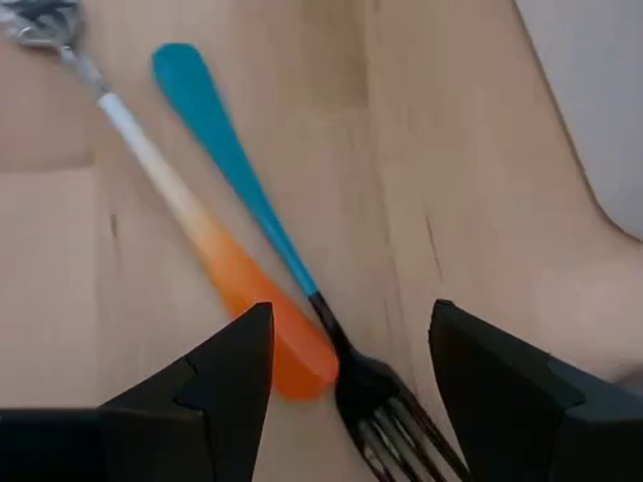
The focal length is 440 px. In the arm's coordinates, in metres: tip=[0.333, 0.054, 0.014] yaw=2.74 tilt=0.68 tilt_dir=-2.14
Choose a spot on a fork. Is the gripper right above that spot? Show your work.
Fork: at (389, 422)
Where the gripper would land: (341, 328)
Offset right in the image ≈ 0.015 m
Offset up in the image ≈ -0.027 m
Image right, in the arm's axes = (cos(yaw), sin(yaw)) = (cos(2.74), sin(2.74)) = (-0.920, 0.391)
Image up, in the arm's axes = (-sin(yaw), cos(yaw)) = (-0.391, -0.920)
Move = offset right × image right + offset up × image up = 0.015 × (-0.920, 0.391) + (-0.027) × (-0.391, -0.920) = (-0.003, 0.031) m
Goal = tip + move = (0.333, 0.054) + (-0.003, 0.031) = (0.330, 0.085) m
Length of the move = √((-0.003)² + 0.031²) = 0.031 m
Lined up (within 0.02 m)? 0.031 ≥ 0.02, so no
